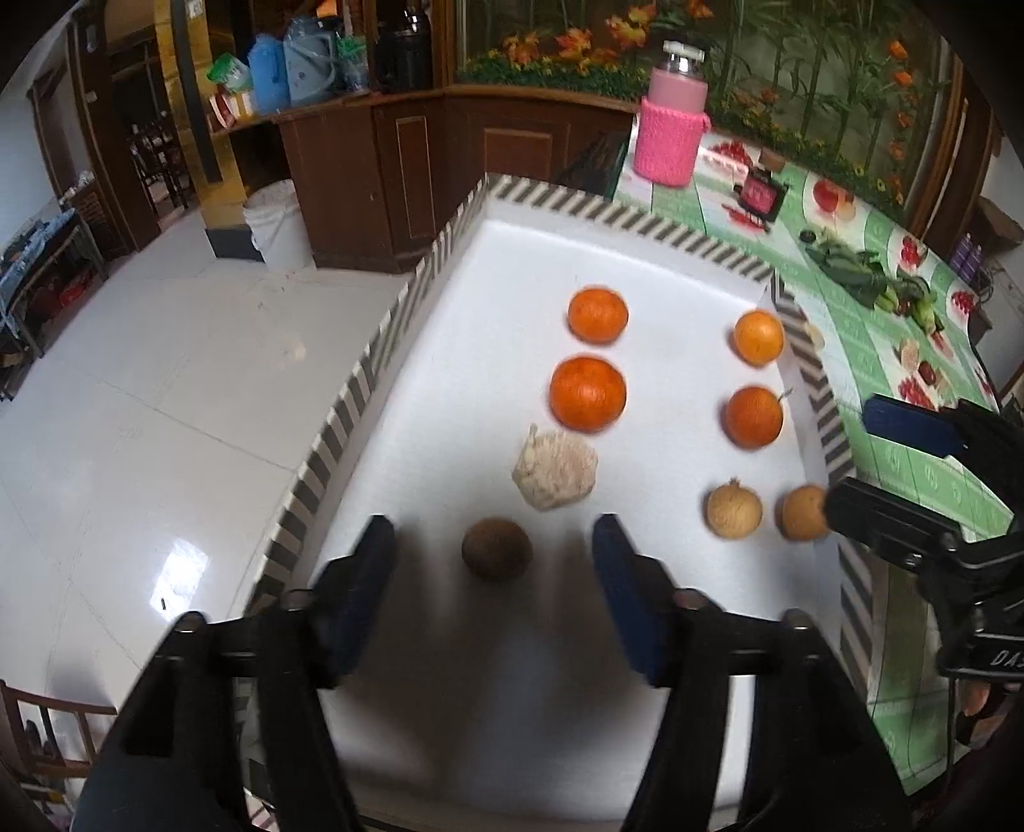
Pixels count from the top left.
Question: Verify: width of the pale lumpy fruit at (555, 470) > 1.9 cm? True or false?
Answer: true

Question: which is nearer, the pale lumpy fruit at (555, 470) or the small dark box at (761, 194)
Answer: The pale lumpy fruit is the nearer one.

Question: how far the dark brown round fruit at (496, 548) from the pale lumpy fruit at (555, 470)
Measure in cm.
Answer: Roughly 4 cm.

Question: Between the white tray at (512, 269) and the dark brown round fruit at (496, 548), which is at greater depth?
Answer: My answer is the white tray.

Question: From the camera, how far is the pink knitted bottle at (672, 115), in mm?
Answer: Around 302 mm.

